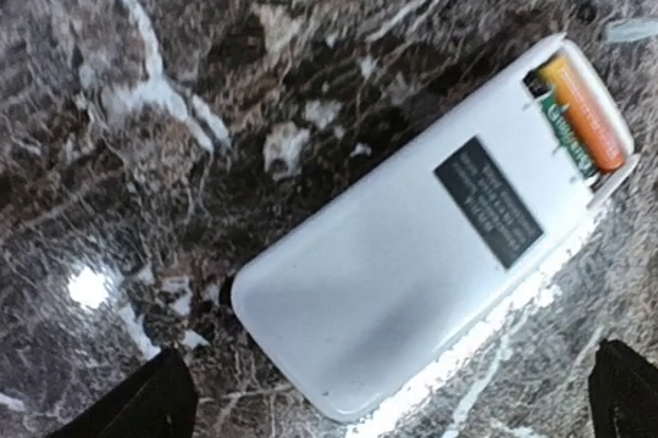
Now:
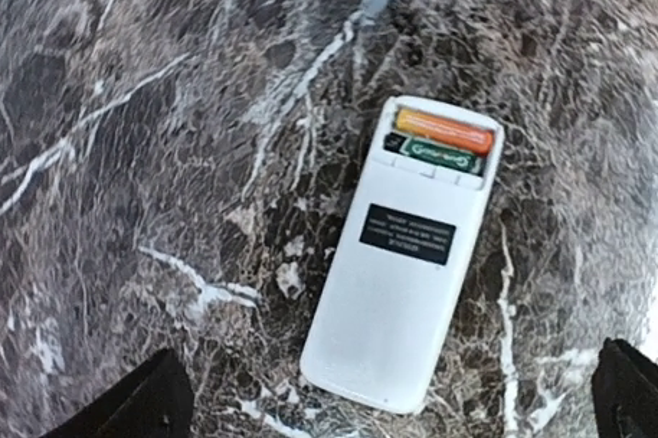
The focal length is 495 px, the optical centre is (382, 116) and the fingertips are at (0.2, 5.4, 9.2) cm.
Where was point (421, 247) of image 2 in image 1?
[495, 230]
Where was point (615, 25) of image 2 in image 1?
out of view
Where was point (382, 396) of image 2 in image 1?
[322, 386]
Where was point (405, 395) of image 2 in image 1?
[356, 401]
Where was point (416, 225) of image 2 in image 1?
[507, 200]
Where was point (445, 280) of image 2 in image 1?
[494, 286]
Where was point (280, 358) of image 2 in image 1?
[198, 243]
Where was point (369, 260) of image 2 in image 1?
[429, 205]
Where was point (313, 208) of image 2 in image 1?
[378, 82]
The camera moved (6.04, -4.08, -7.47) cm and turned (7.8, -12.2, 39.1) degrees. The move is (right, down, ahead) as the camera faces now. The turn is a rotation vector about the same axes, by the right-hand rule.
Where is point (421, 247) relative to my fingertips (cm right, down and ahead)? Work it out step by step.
Match in image 1: (495, 230)
Lens distortion: small
With the camera's turn undone = (495, 230) rotated by (-7.8, 12.2, -39.1) degrees = (689, 164)
Shift in x = 689 - 421 = 268 px
Pixels from centre = 689 - 382 = 307 px
Depth = (focal length * move right - pixels from centre * move ahead) / shift = (495 * 6.04 - 307 * (-7.47)) / 268 = (2989.8 - (-2293.29)) / 268 = 5283.09 / 268 = 19.7 cm
Right of the camera = (x - centre x) * depth / focal length = (421 - 382) * 19.7 / 495 = 1.6 cm
Down from the camera = (y - centre y) * depth / focal length = (247 - 116) * 19.7 / 495 = 5.2 cm
Offset = (right, down, depth) - fingertips = (1.6, 5.2, 19.7) - (0.2, 5.4, 9.2) = (1.4, -0.2, 10.5) cm
Between the fingers? no
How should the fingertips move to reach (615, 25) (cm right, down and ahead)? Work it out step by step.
Match in image 1: out of view, so can't triangulate
Depth by eye ≈ 23.2 cm
Right of the camera ≈ 12.0 cm
Down from the camera ≈ -4.7 cm
Offset = (right, down, depth) - fingertips = (12.0, -4.7, 23.2) - (0.2, 5.4, 9.2) = (11.8, -10.1, 14.0) cm
Between the fingers? no
